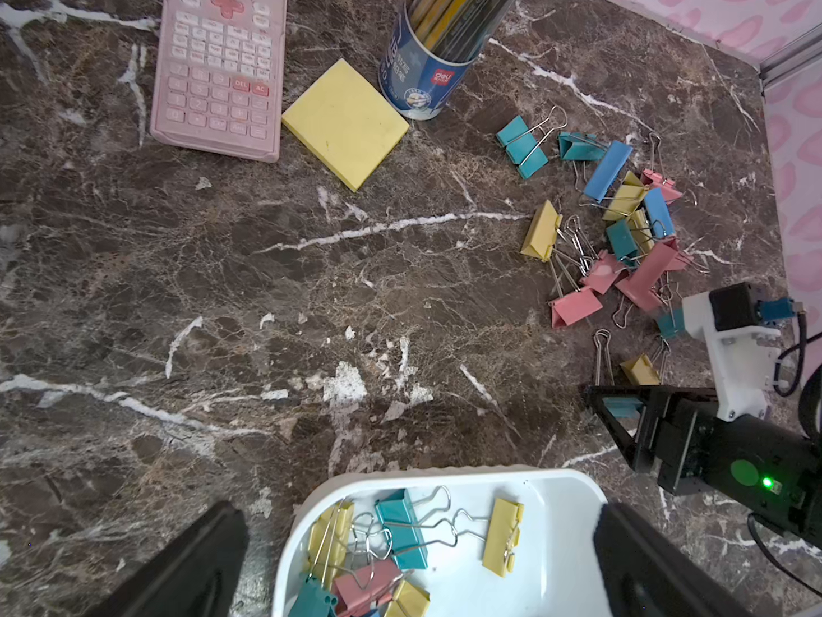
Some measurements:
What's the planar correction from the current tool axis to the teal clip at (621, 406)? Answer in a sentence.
Go 18.4 cm right and 14.2 cm down.

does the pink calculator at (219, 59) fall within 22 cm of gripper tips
no

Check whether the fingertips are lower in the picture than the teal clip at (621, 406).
Yes.

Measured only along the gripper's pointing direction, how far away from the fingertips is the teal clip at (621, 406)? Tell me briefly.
Still 20.6 cm.

